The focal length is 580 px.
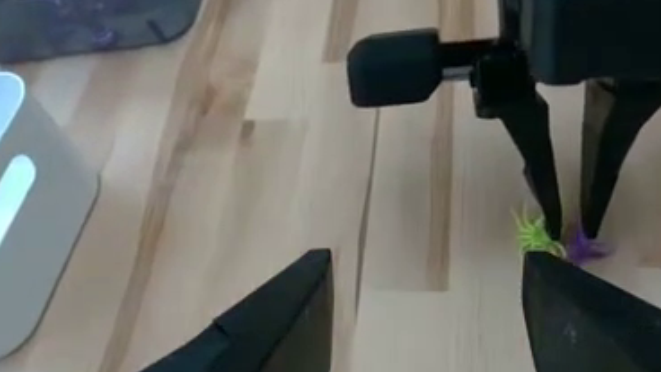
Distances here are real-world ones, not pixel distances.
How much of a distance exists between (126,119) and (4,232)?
0.121 m

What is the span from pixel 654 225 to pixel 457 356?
4.43 inches

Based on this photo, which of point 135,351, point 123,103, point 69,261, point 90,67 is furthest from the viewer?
point 90,67

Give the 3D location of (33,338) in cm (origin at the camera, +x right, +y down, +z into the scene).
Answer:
(-15.8, 8.2, 32.4)

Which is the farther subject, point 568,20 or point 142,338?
point 142,338

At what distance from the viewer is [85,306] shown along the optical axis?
1.072 ft

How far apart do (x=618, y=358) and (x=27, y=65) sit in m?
0.484

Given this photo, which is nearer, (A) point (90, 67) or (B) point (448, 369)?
(B) point (448, 369)

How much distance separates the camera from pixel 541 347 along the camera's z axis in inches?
3.69

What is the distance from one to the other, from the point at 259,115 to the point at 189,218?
77 mm

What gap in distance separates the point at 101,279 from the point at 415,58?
21.6 centimetres

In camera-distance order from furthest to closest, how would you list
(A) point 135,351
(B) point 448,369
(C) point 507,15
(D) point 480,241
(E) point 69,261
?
(E) point 69,261
(A) point 135,351
(D) point 480,241
(B) point 448,369
(C) point 507,15

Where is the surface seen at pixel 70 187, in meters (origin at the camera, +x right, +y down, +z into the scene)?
(-0.147, 0.001, 0.343)

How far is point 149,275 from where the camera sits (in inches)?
12.84

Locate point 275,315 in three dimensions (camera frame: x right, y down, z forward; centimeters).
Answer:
(-0.7, 1.7, 7.8)

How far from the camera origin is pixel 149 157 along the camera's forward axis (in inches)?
14.70

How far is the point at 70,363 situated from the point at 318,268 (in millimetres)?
262

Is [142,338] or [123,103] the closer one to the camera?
[142,338]

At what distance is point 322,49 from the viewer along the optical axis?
384 millimetres

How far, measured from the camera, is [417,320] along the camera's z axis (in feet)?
0.891

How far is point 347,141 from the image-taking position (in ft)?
1.110

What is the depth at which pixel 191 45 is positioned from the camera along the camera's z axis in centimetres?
42.1

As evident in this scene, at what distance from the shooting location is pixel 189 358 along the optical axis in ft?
0.220
